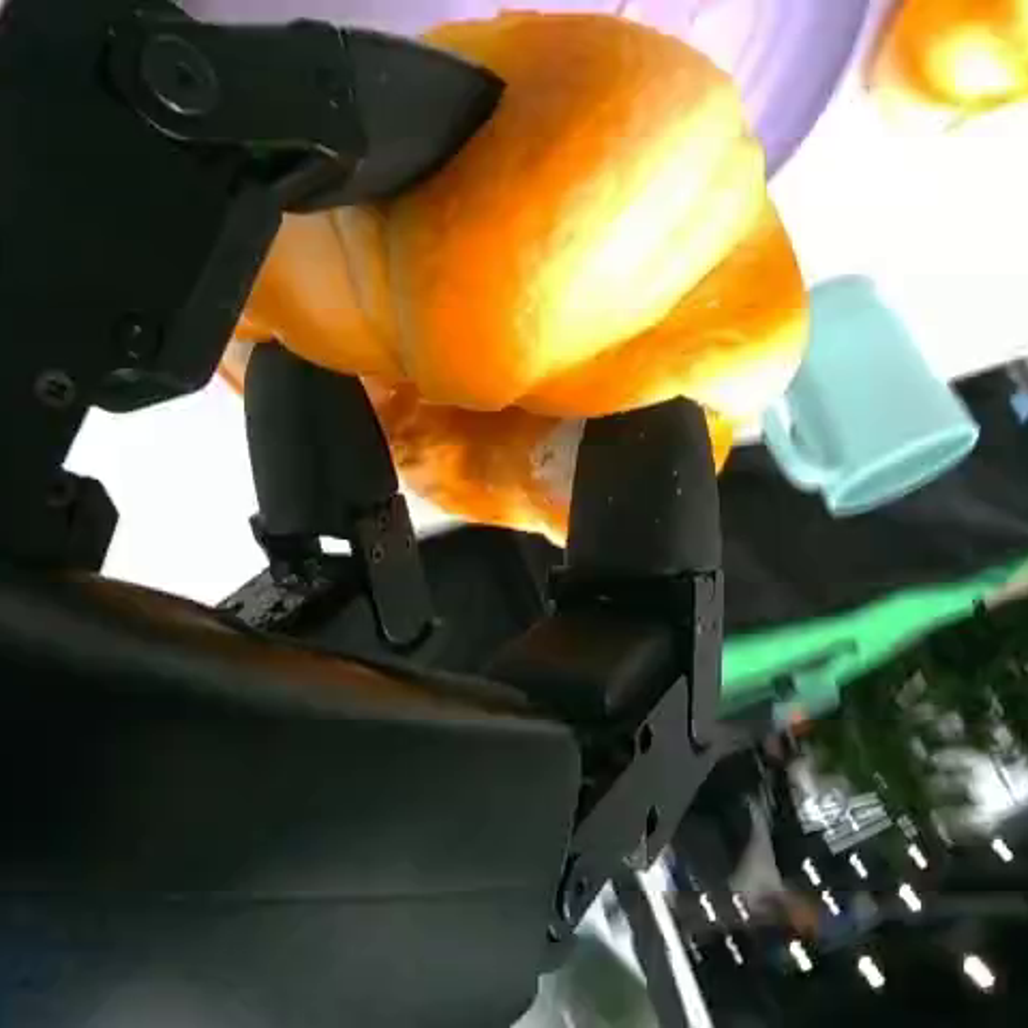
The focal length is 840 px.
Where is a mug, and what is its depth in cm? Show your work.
Pixel: (868, 427)
Edge pixels: (774, 457), (917, 352)
Span in pixels = √((917 - 774)² + (457 - 352)²) = 177 px
Real span ≈ 8.6 cm
Depth = focal length · real span / span in pixels = 840 · 8.6 / 177 = 40.8 cm
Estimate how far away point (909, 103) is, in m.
0.27
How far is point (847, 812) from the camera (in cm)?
379.7
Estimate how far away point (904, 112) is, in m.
0.28
